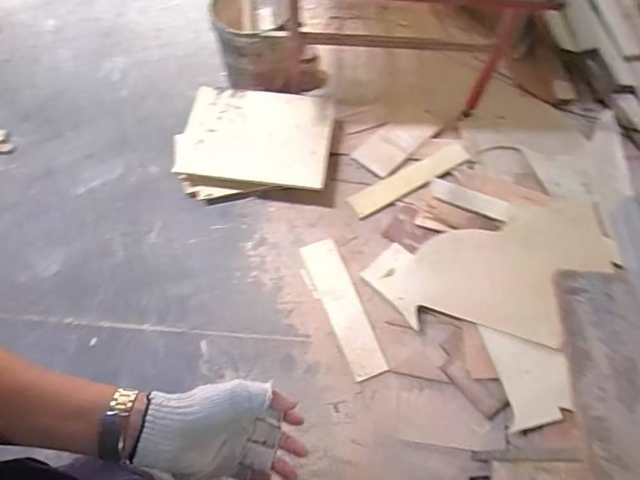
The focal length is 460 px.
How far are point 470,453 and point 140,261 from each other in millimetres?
1127

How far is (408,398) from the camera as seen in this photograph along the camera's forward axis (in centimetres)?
131.5

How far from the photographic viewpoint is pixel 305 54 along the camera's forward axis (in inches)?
62.45

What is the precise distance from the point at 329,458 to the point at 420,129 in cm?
112.0

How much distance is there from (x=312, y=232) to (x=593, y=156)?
0.96 metres

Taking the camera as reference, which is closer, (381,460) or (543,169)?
(381,460)

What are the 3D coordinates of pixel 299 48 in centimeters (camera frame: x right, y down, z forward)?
(-6.6, -63.5, 153.3)

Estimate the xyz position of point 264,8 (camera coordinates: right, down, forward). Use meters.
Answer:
(-0.187, -0.790, 1.577)

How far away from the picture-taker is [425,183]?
156.5 cm

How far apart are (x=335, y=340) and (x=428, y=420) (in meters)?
0.34

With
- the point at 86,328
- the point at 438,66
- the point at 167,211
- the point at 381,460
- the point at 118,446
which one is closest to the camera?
the point at 118,446

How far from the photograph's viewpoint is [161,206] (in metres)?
1.55

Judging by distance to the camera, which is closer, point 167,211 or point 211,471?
point 211,471

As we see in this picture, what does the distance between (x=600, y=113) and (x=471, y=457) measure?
1.27m

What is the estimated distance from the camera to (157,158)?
161.0 cm

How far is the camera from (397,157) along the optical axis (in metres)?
1.62

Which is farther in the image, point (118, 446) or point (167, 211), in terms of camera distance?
point (167, 211)

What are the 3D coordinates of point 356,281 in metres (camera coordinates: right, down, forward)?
(0.117, 0.132, 1.467)

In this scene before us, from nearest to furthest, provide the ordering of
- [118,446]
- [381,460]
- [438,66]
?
[118,446] → [381,460] → [438,66]

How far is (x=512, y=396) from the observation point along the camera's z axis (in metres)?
1.26

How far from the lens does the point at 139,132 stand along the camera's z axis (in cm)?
164.8

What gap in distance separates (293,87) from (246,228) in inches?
22.95

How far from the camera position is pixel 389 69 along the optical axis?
1874mm
